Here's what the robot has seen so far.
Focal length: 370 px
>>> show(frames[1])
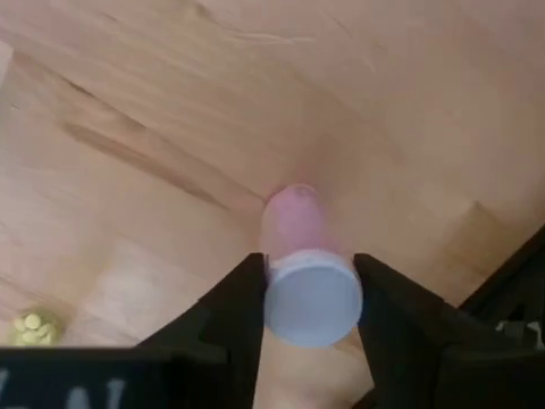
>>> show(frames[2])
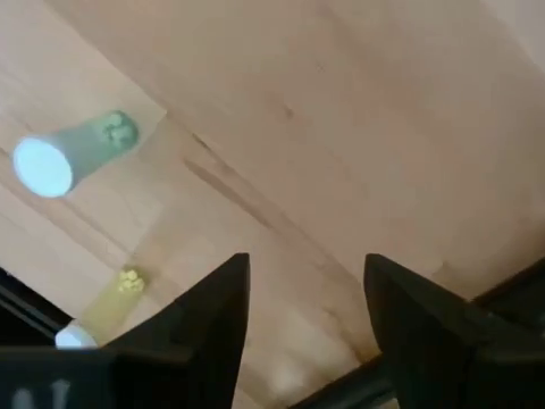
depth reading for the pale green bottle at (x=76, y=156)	159 mm
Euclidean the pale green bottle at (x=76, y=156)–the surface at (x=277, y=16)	111 mm
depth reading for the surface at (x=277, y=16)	173 mm
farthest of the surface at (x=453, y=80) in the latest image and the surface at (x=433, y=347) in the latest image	the surface at (x=453, y=80) in the latest image
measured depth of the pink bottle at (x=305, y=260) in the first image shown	91 mm
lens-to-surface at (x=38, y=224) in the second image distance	251 mm
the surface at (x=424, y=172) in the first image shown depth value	145 mm
